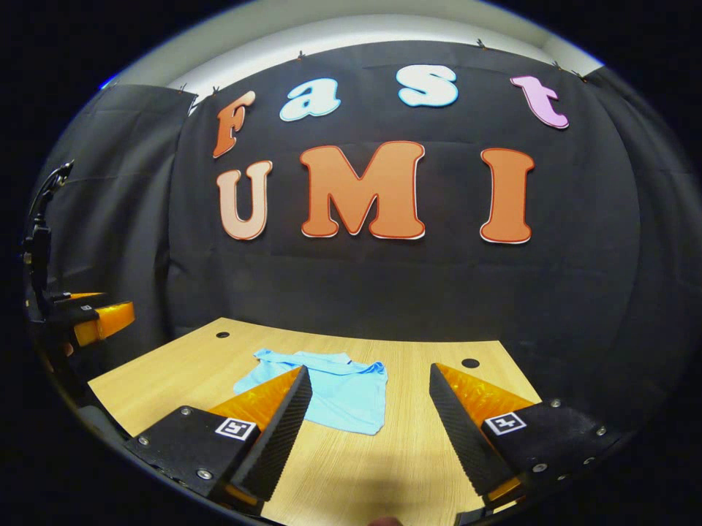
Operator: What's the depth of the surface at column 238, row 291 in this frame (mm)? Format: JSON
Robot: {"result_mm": 834}
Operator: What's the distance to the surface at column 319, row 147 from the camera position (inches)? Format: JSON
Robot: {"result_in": 23.7}
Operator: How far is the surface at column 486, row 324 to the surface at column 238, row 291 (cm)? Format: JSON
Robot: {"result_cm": 89.6}
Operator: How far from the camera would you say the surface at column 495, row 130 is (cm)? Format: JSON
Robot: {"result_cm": 45.0}
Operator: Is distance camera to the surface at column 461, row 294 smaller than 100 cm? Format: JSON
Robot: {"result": true}
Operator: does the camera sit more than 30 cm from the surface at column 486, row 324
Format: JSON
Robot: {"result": true}
